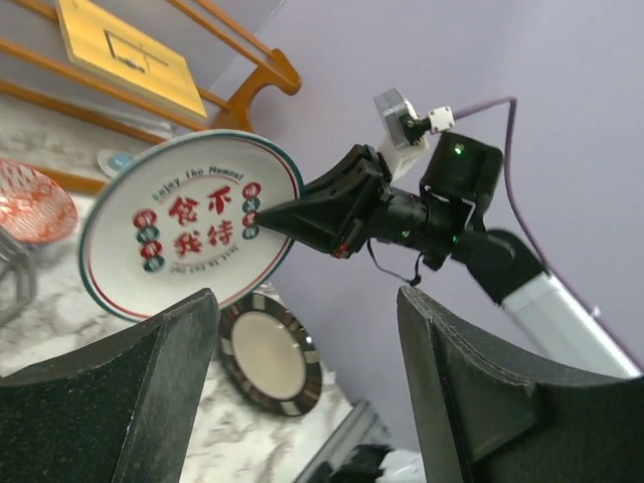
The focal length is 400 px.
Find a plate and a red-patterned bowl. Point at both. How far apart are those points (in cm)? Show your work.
Plate: pixel (171, 230), depth ≈ 33.4 cm
Red-patterned bowl: pixel (38, 213), depth ≈ 48.3 cm
Gap in the image plane ≈ 22.6 cm
Depth gap = 48.3 − 33.4 = 14.9 cm
Distance = √(gap in the image plane² + depth gap²) = √(22.6² + 14.9²) = 27.1 cm
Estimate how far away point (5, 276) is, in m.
0.427
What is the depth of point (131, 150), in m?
0.728
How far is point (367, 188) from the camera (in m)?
0.356
